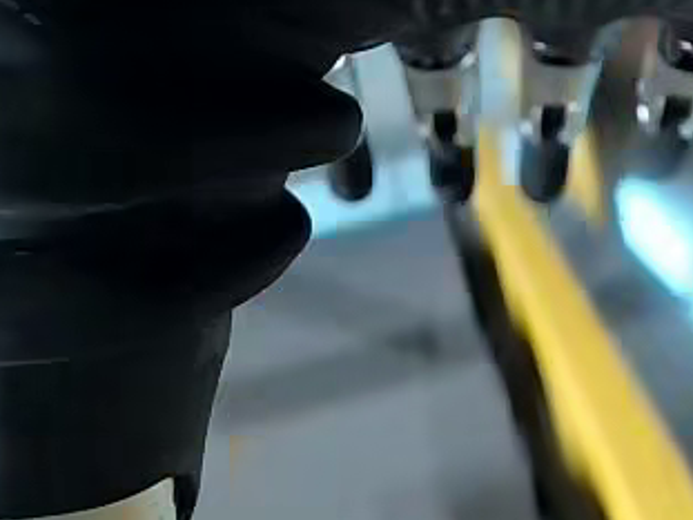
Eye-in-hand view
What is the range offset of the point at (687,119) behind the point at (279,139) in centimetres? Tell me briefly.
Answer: About 7.3 cm further away.
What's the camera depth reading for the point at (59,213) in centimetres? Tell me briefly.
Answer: Maybe 5.8 cm.
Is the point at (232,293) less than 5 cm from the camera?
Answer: Nope.
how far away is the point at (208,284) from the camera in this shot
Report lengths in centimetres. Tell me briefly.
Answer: Roughly 6.6 cm.
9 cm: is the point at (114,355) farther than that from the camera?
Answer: Nope.
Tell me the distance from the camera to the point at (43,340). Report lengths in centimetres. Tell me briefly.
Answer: 5.9 cm.
